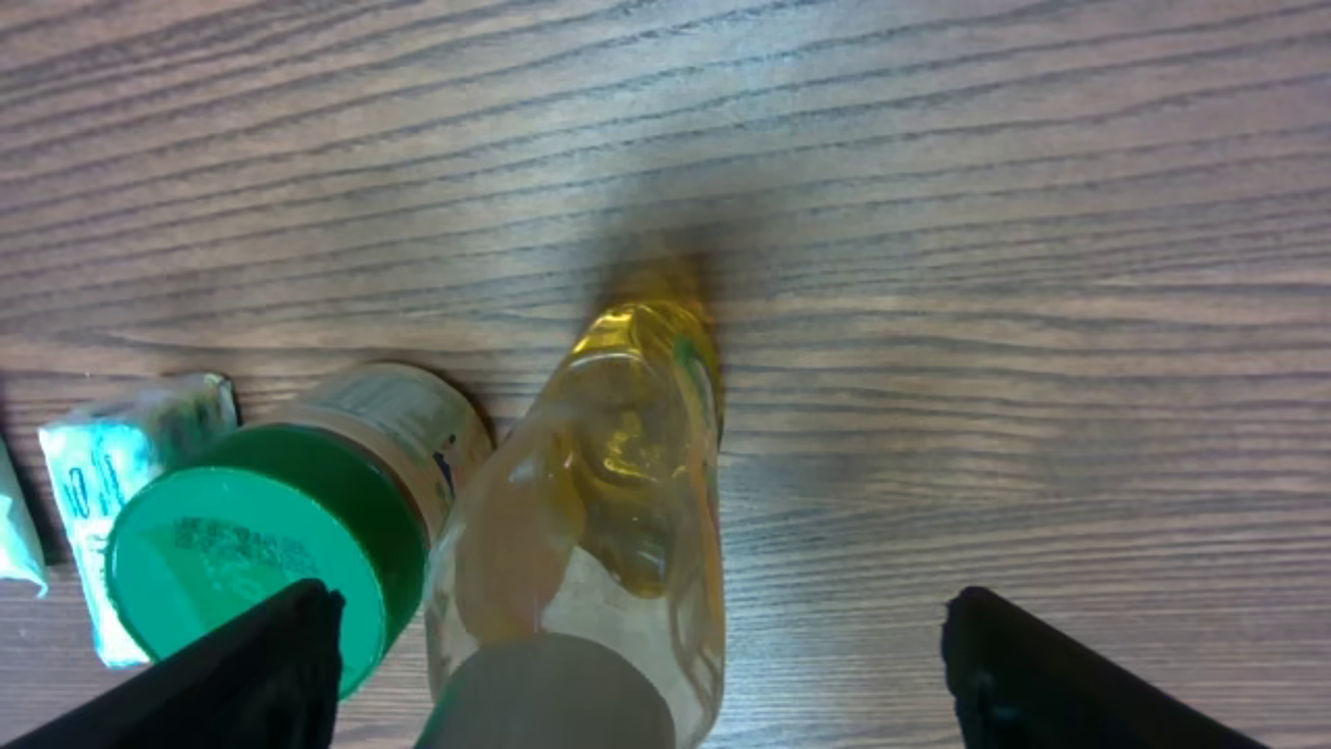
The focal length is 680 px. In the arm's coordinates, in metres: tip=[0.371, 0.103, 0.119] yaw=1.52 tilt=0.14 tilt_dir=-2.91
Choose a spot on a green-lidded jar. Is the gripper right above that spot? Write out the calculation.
Green-lidded jar: at (248, 562)
Going straight down, the gripper lands at: (658, 618)
Error right in the image: about -0.093 m
Error up in the image: about -0.023 m (measured in the arm's xy plane; from this camera angle, the point appears above the landing spot)
Image right, in the arm's axes = (cos(yaw), sin(yaw)) = (cos(1.52), sin(1.52)) = (0.051, 0.999)
Image up, in the arm's axes = (-sin(yaw), cos(yaw)) = (-0.999, 0.051)
Move = error right * image right + error up * image up = -0.093 * (0.051, 0.999) + (-0.023) * (-0.999, 0.051) = (0.018, -0.094) m
Target = tip + move = (0.371, 0.103) + (0.018, -0.094) = (0.389, 0.009) m
Distance to move = sqrt(0.018^2 + (-0.094)^2) = 0.096 m
Lined up (within 0.02 m)? 0.096 >= 0.02, so no
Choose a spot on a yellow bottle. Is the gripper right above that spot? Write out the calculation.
Yellow bottle: at (604, 500)
Going straight down, the gripper lands at: (658, 618)
Error right in the image: about -0.009 m
Error up in the image: about 0.013 m
Image right, in the arm's axes = (cos(yaw), sin(yaw)) = (cos(1.52), sin(1.52)) = (0.051, 0.999)
Image up, in the arm's axes = (-sin(yaw), cos(yaw)) = (-0.999, 0.051)
Move = error right * image right + error up * image up = -0.009 * (0.051, 0.999) + 0.013 * (-0.999, 0.051) = (-0.013, -0.008) m
Target = tip + move = (0.371, 0.103) + (-0.013, -0.008) = (0.358, 0.095) m
Distance to move = sqrt((-0.013)^2 + (-0.008)^2) = 0.015 m
Lined up (within 0.02 m)? 0.015 < 0.02, so yes
